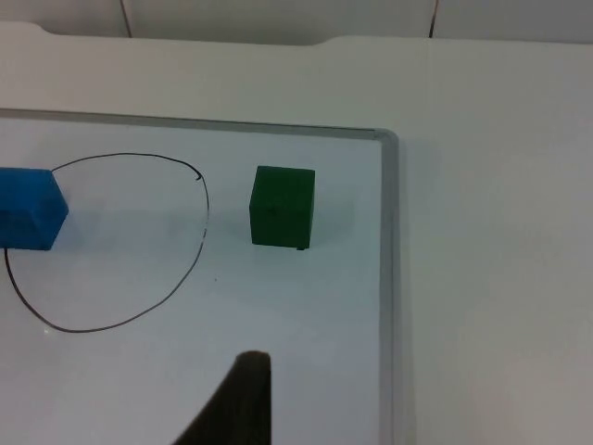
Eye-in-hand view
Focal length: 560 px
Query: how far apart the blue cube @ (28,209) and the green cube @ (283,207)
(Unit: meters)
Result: 0.199 meters
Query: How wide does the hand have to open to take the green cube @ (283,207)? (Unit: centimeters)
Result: 5.0 centimeters
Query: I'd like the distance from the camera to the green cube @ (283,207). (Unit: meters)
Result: 0.449 meters
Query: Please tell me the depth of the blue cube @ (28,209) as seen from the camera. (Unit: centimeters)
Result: 44.5 centimeters
